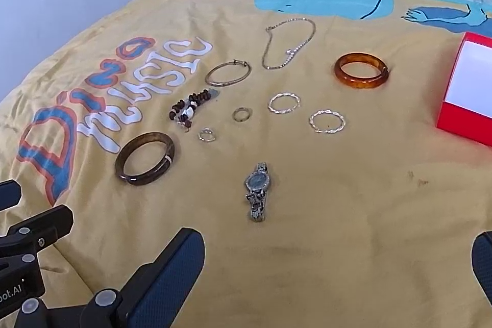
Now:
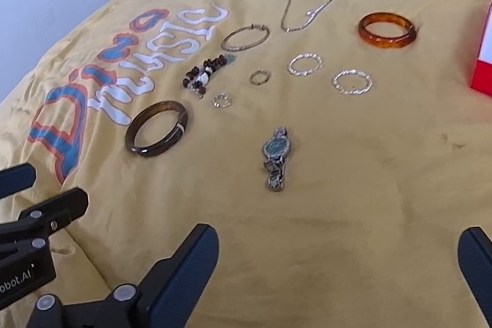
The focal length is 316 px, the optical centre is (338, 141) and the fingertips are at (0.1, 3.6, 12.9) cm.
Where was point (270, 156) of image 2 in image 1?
[251, 189]
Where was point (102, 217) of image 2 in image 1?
[95, 240]
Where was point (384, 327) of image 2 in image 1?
out of view
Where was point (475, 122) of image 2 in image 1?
[440, 161]
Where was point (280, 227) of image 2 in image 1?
[262, 254]
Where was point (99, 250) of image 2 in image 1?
[92, 271]
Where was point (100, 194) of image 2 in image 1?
[92, 218]
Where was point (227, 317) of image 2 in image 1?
out of view
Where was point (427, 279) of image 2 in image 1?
[394, 302]
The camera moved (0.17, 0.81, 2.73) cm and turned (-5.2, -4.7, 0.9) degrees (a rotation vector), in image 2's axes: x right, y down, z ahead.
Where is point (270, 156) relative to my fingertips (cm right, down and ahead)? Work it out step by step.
Match in image 1: (251, 189)
Lens distortion: too large to triangulate
Depth ~ 26.0 cm
Right of the camera = (x - centre x) * depth / focal length = (270 - 338) * 26.0 / 316 = -5.6 cm
Down from the camera = (y - centre y) * depth / focal length = (156 - 141) * 26.0 / 316 = 1.2 cm
Offset = (right, down, depth) - fingertips = (-5.6, 1.2, 26.0) - (0.1, 3.6, 12.9) = (-5.7, -2.4, 13.1) cm
Would closing now pinch that exact spot? no
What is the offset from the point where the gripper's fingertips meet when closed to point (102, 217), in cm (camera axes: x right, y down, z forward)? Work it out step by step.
Match in image 1: (95, 240)
Lens distortion: too large to triangulate
Depth ~ 21.6 cm
Right of the camera ~ -20.9 cm
Down from the camera ~ 6.7 cm
Offset = (right, down, depth) - fingertips = (-20.9, 6.7, 21.6) - (0.1, 3.6, 12.9) = (-21.0, 3.1, 8.7) cm
Would closing now pinch that exact spot? no
